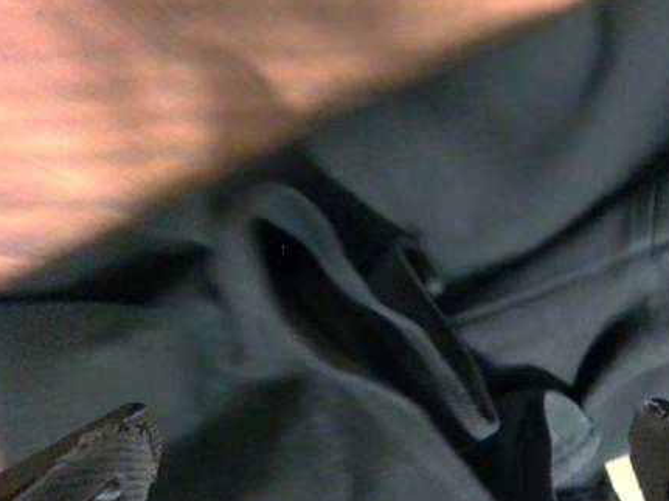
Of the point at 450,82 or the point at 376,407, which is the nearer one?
the point at 376,407

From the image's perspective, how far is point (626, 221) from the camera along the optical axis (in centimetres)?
16.5

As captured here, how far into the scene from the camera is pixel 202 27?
0.551 feet

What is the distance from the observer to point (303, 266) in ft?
0.508

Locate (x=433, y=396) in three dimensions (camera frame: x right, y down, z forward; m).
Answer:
(0.028, 0.041, 0.139)

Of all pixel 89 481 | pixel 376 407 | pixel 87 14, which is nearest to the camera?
pixel 89 481

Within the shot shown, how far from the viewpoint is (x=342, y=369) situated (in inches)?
5.34

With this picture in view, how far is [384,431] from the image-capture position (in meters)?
0.139

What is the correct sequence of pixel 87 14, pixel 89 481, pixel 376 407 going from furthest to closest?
pixel 87 14 > pixel 376 407 > pixel 89 481

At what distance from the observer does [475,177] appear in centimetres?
17.2

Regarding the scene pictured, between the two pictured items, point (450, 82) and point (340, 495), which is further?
point (450, 82)

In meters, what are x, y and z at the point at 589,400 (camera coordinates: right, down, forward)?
(0.099, 0.059, 0.185)

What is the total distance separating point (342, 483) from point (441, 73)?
5.45 inches

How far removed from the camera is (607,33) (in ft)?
0.534

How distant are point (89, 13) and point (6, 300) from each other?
9.6 cm

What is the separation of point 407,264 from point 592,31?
0.339 ft

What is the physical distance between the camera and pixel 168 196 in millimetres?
177

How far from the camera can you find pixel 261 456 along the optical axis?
0.157 m

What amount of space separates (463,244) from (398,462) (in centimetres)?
7.7

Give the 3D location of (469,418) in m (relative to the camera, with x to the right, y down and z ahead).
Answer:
(0.037, 0.046, 0.135)

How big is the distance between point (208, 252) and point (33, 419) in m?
0.079

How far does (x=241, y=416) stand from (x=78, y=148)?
10.1cm
